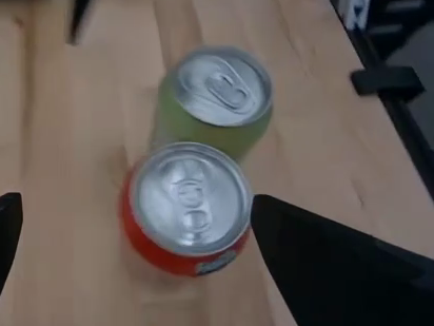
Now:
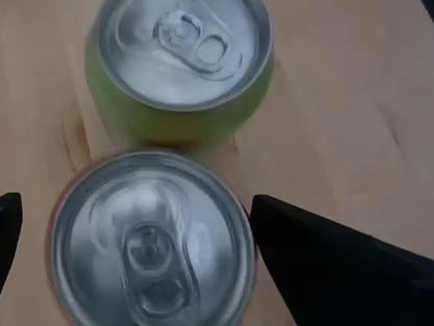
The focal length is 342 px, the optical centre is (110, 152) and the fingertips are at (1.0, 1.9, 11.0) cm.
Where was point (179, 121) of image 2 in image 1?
[213, 134]
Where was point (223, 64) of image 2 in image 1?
[243, 105]
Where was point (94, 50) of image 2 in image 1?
[167, 87]
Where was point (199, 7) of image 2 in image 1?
[231, 73]
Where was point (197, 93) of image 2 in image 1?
[226, 118]
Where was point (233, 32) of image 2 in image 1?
[250, 89]
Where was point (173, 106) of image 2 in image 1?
[212, 122]
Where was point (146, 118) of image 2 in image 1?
[194, 127]
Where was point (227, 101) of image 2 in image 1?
[244, 124]
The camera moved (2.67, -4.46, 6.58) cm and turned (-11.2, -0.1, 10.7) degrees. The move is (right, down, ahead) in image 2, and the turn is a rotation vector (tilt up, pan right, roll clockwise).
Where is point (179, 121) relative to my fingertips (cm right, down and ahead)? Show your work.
In image 1: (213, 134)
Lens distortion: small
With the camera's turn undone = (213, 134) rotated by (11.2, 0.1, -10.7) degrees = (206, 46)
Shift in y = 46 - 121 = -75 px
Pixels from centre = 46 - 152 = -106 px
Depth = (focal length * move down - pixels from centre * move ahead) / shift = (342 * (-4.46) - (-106) * 6.58) / (-75) = (-1525.32 - (-697.48)) / (-75) = -827.84 / (-75) = 11.0 cm
Right of the camera = (x - centre x) * depth / focal length = (179 - 110) * 11.0 / 342 = 2.2 cm
Down from the camera = (y - centre y) * depth / focal length = (121 - 152) * 11.0 / 342 = -1.0 cm
Offset = (right, down, depth) - fingertips = (2.2, -1.0, 11.0) - (1.0, 1.9, 11.0) = (1.2, -2.9, 0.0) cm
Would the fingertips close on that exact spot? no
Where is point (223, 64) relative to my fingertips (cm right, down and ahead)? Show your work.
In image 1: (243, 105)
Lens distortion: small
With the camera's turn undone = (243, 105) rotated by (11.2, 0.1, -10.7) degrees = (233, 8)
Shift in y = 8 - 64 = -56 px
Pixels from centre = 8 - 152 = -144 px
Depth = (focal length * move down - pixels from centre * move ahead) / shift = (342 * (-4.46) - (-144) * 6.58) / (-56) = (-1525.32 - (-947.52)) / (-56) = -577.8 / (-56) = 10.3 cm
Right of the camera = (x - centre x) * depth / focal length = (223 - 110) * 10.3 / 342 = 3.4 cm
Down from the camera = (y - centre y) * depth / focal length = (64 - 152) * 10.3 / 342 = -2.7 cm
Offset = (right, down, depth) - fingertips = (3.4, -2.7, 10.3) - (1.0, 1.9, 11.0) = (2.4, -4.6, -0.7) cm
Would the fingertips close on that exact spot? no
